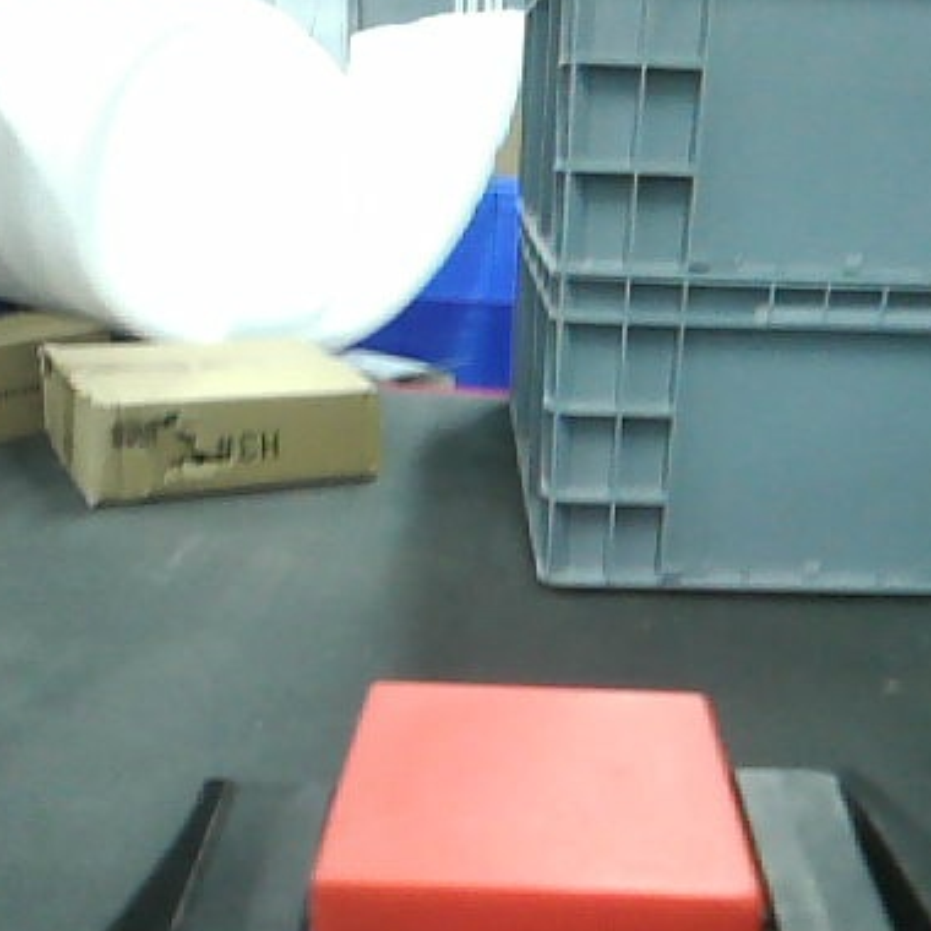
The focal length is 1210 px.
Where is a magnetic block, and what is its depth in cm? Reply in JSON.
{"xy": [535, 895], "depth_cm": 9.2}
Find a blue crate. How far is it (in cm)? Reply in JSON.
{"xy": [454, 327], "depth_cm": 166.8}
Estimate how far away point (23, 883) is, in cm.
53.5
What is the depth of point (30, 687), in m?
0.701
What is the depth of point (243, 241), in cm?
123.6
